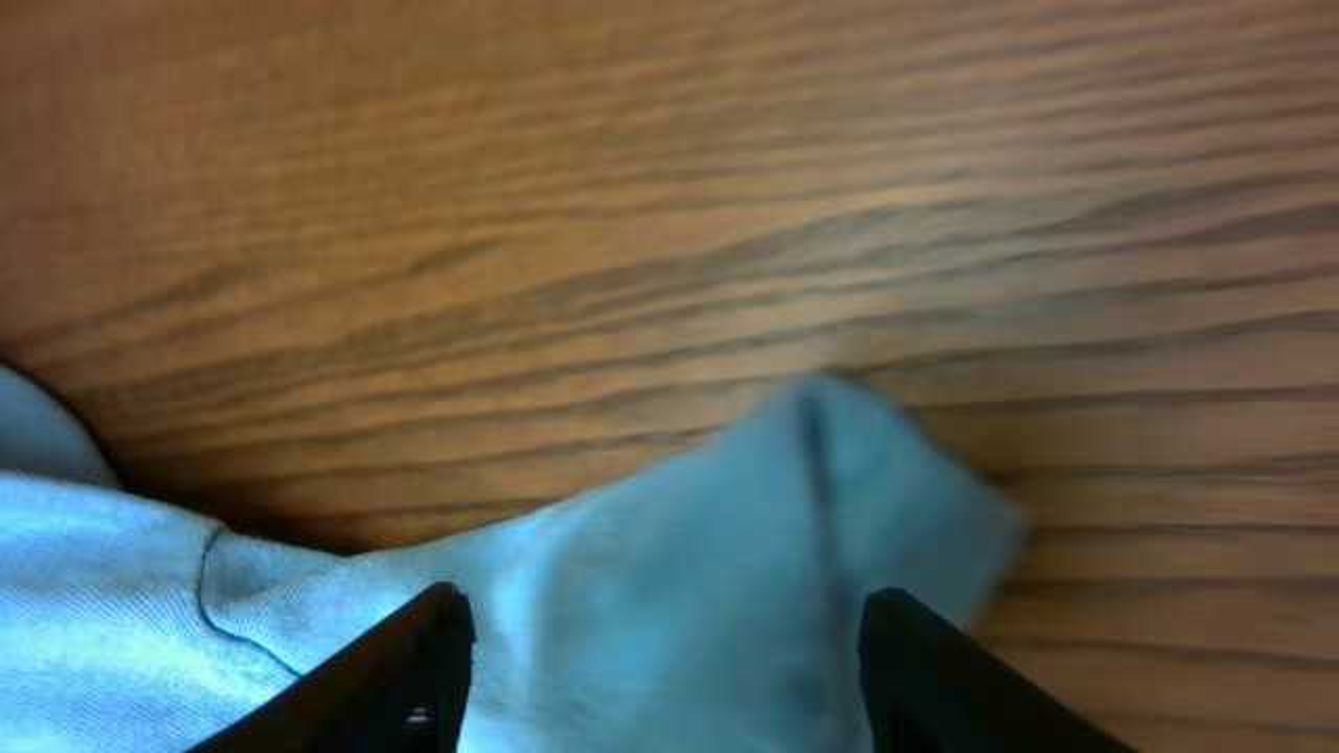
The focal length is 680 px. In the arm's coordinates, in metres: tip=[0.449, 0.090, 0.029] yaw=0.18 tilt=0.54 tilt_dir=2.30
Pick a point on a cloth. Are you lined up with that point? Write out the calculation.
Cloth: at (666, 595)
Going straight down, the gripper lands at: (714, 567)
Error right in the picture ≈ -0.008 m
Error up in the picture ≈ -0.006 m
Picture right, in the arm's axes = (cos(yaw), sin(yaw)) = (cos(0.18), sin(0.18)) = (0.984, 0.179)
Picture up, in the arm's axes = (-sin(yaw), cos(yaw)) = (-0.179, 0.984)
Move = error right · picture right + error up · picture up = -0.008 · (0.984, 0.179) + (-0.006) · (-0.179, 0.984) = (-0.007, -0.007) m
New position = tip + move = (0.449, 0.090) + (-0.007, -0.007) = (0.442, 0.083) m
Distance to move = √((-0.007)² + (-0.007)²) = 0.010 m
Lined up (within 0.02 m)? 0.010 < 0.02, so yes
